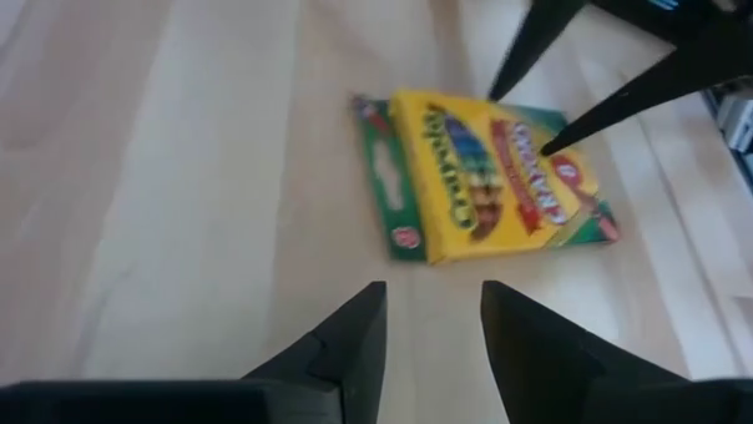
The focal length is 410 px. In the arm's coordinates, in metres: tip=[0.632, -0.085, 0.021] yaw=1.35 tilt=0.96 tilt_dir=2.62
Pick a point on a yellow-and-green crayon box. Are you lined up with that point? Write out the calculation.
Yellow-and-green crayon box: at (511, 200)
Where the gripper would land if lowered straight down: (407, 322)
Gap right in the picture ≈ 0.042 m
Gap up in the picture ≈ 0.052 m
Picture right, in the arm's axes = (cos(yaw), sin(yaw)) = (cos(1.35), sin(1.35)) = (0.219, 0.976)
Picture up, in the arm's axes = (-sin(yaw), cos(yaw)) = (-0.976, 0.219)
Move = gap right × picture right + gap up × picture up = 0.042 × (0.219, 0.976) + 0.052 × (-0.976, 0.219) = (-0.042, 0.052) m
Target = tip + move = (0.632, -0.085) + (-0.042, 0.052) = (0.590, -0.033) m
Distance to move = √((-0.042)² + 0.052²) = 0.067 m
Lined up (within 0.02 m)? 0.067 ≥ 0.02, so no
